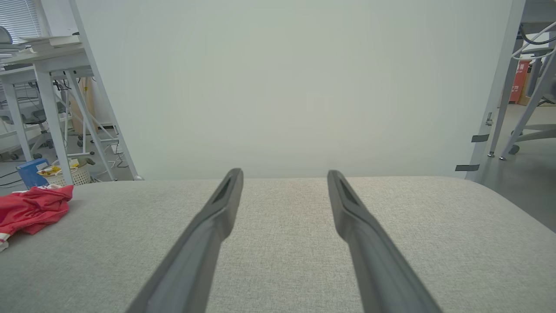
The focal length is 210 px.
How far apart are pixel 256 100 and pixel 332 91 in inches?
8.69

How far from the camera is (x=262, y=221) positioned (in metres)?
0.347

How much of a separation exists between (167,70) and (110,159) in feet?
5.335

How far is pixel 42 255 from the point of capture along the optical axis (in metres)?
0.316

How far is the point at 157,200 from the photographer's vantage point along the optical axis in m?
0.438

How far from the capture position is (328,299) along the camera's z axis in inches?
8.93

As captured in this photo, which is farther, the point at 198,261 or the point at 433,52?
the point at 433,52

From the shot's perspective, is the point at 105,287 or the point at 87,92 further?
the point at 87,92

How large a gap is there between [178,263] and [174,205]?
1.304 feet

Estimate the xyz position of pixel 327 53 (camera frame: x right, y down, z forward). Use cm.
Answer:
(13.4, -27.1, 56.1)

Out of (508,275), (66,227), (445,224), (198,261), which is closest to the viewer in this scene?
(198,261)

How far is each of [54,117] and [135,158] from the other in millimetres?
568

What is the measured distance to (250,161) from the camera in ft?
2.416

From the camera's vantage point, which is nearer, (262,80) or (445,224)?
(445,224)

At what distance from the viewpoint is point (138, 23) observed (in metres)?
0.610

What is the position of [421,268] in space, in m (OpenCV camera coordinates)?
(0.174, 0.135, 0.250)

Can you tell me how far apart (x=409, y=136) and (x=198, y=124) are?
661 mm

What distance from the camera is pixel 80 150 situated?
2.153 metres

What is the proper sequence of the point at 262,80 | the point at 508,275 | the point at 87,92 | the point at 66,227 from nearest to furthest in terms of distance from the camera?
the point at 508,275 → the point at 66,227 → the point at 262,80 → the point at 87,92

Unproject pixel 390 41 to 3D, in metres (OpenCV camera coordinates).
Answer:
(0.285, -0.288, 0.528)

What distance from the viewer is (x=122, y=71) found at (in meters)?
0.685

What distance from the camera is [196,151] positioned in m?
0.761

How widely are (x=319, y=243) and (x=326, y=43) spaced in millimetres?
493
